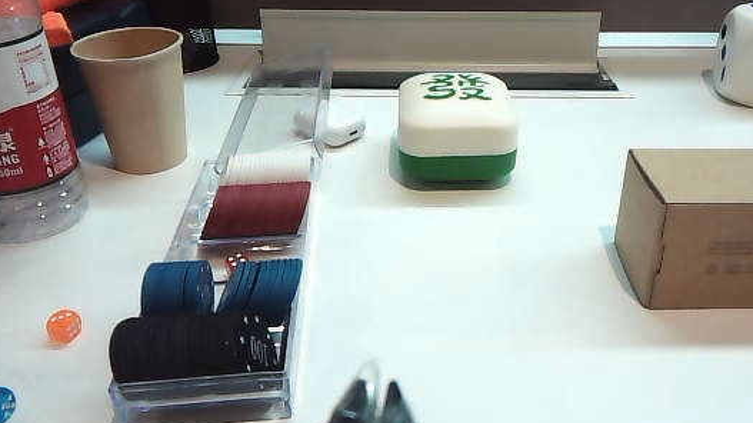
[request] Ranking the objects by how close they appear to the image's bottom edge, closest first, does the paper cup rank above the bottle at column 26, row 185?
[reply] no
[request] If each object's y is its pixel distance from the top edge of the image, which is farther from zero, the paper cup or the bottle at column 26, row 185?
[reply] the bottle
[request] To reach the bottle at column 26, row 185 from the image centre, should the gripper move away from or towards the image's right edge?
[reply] away from
